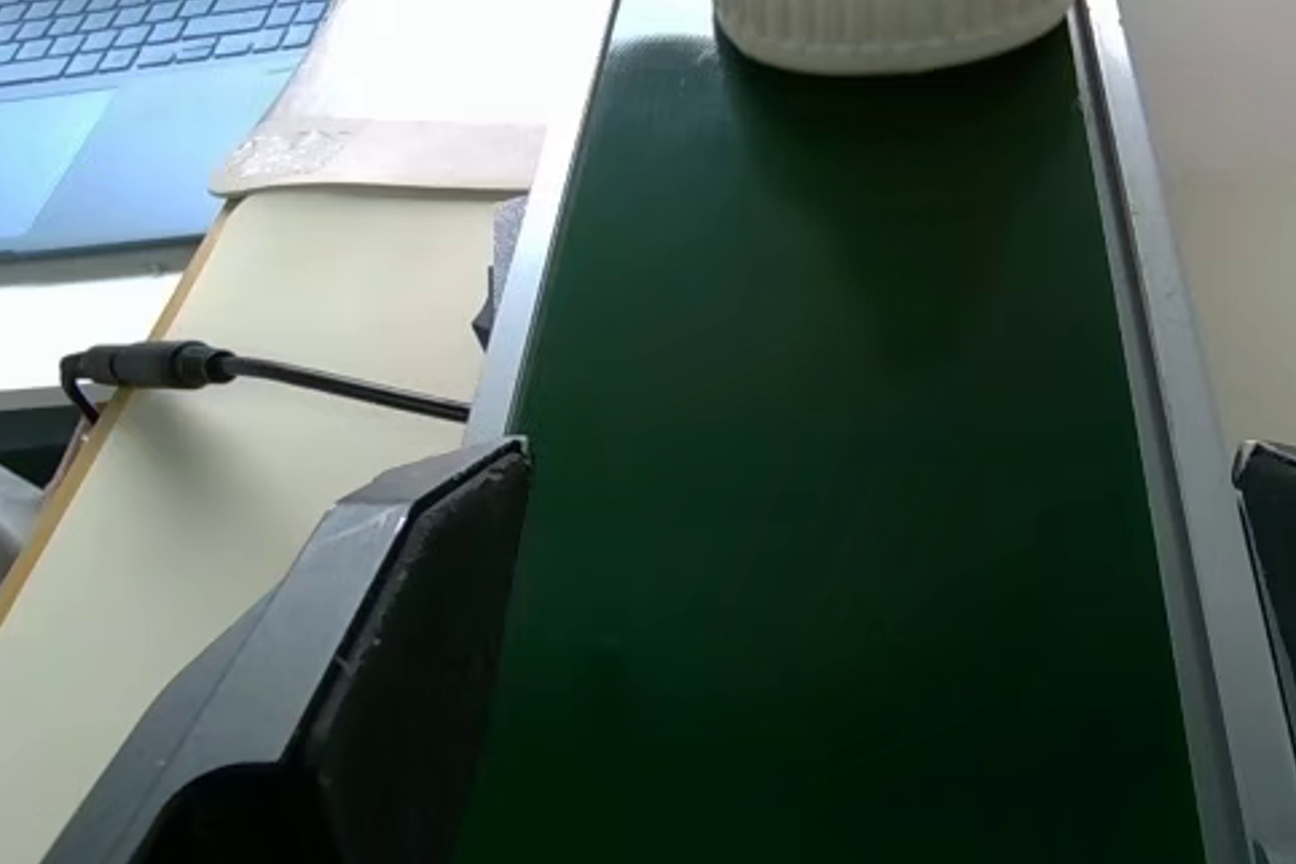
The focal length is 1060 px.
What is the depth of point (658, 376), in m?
0.135
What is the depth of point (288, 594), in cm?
6.8
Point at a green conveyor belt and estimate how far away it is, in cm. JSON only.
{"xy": [940, 758], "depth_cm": 10.6}
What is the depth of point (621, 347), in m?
0.139
